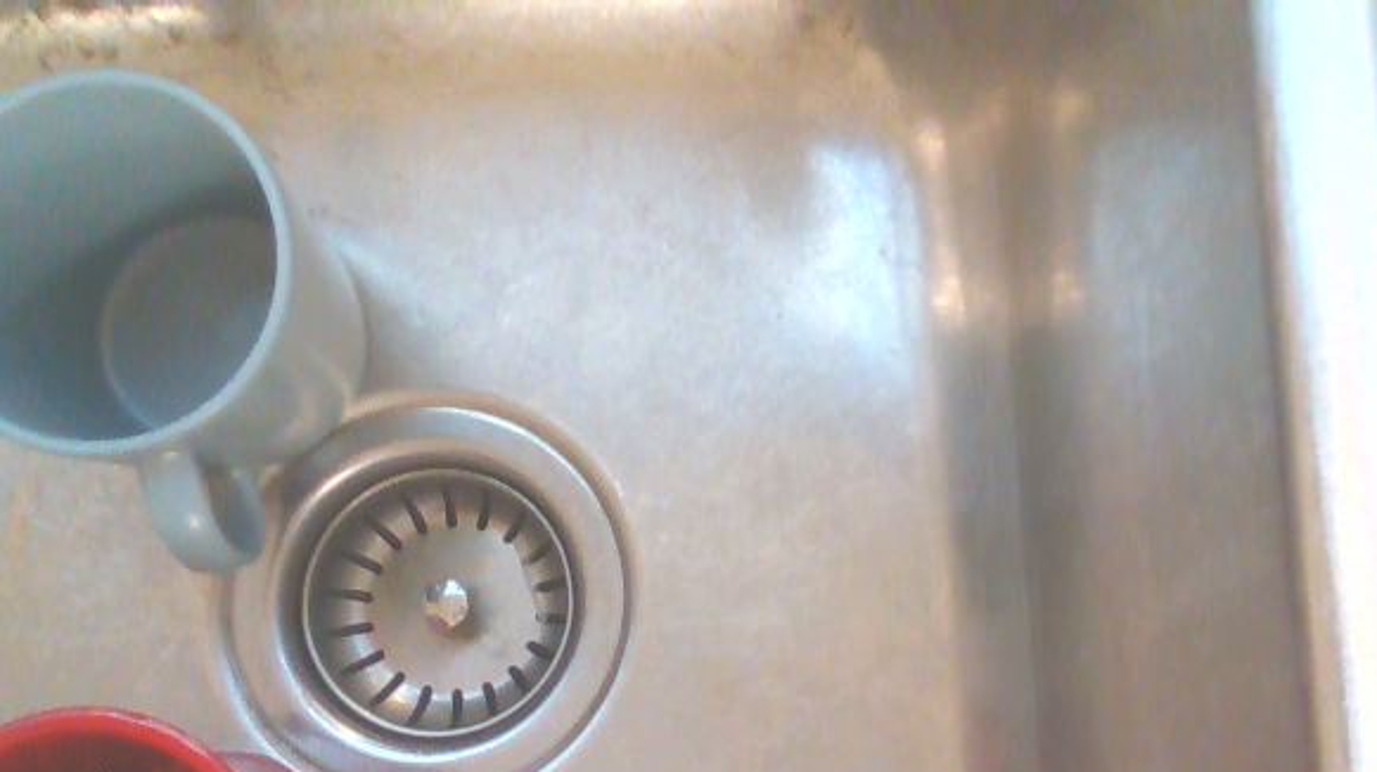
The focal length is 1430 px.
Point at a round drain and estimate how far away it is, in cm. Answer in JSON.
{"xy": [439, 581], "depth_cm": 39.1}
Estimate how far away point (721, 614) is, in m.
0.391
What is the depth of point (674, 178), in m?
0.398
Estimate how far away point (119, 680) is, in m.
0.385
